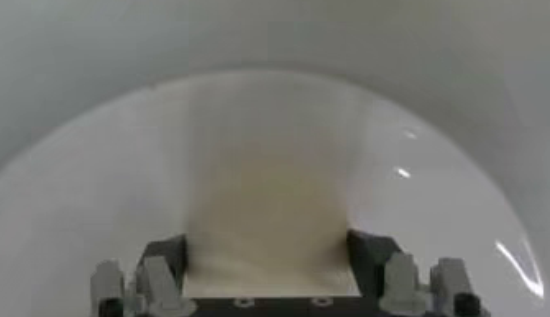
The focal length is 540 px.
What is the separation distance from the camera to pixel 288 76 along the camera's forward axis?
239 mm

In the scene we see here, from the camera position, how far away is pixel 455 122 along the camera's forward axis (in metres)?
0.291

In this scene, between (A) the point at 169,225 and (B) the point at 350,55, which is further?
(B) the point at 350,55

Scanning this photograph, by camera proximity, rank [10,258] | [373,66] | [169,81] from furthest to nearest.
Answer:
[373,66] → [169,81] → [10,258]

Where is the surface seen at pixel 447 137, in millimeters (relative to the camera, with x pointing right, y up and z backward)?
(90, 12, -289)

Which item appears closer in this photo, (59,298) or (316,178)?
(59,298)

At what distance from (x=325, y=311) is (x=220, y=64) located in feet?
0.433

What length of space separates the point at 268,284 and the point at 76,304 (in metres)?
0.088

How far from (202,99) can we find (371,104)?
79 mm

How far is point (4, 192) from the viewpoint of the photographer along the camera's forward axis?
0.694 ft

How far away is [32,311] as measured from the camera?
226 mm

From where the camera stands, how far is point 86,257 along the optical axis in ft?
0.758

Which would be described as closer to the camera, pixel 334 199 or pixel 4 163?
pixel 4 163

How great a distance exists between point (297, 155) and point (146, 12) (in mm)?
96

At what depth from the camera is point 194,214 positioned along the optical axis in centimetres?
24.1

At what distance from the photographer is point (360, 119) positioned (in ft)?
0.827

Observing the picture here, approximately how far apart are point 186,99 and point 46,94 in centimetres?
6.3

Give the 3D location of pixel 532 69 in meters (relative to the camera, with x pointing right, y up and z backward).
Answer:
(0.142, 0.049, -0.304)

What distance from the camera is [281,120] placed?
0.244m

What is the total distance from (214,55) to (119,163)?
0.068 m

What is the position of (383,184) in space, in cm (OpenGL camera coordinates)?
(5.1, -1.2, -26.4)

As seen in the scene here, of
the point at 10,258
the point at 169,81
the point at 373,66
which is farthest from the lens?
the point at 373,66

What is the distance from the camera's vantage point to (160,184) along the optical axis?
9.29 inches
